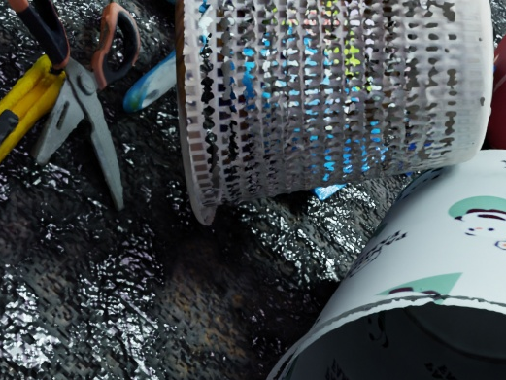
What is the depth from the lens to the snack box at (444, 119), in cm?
89.6
